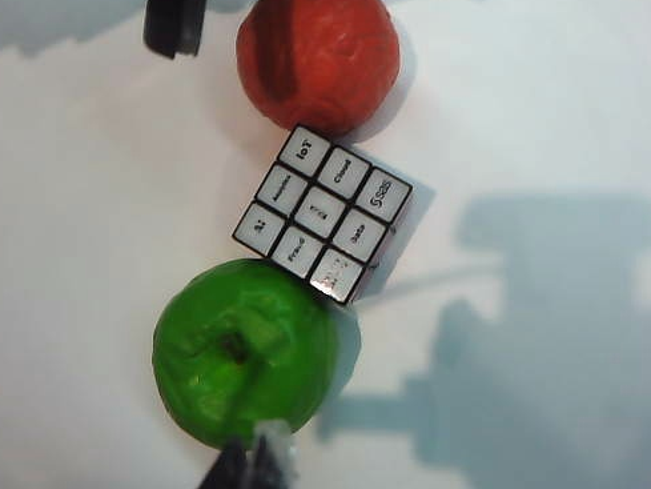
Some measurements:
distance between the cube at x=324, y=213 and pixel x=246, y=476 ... 6.6 in
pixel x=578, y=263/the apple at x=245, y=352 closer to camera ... the apple at x=245, y=352
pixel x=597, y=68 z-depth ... 11.6 in
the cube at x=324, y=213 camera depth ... 9.9 in
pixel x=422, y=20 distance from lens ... 12.1 in
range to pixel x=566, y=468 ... 11.5 in
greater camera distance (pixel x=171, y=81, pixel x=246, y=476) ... pixel x=171, y=81
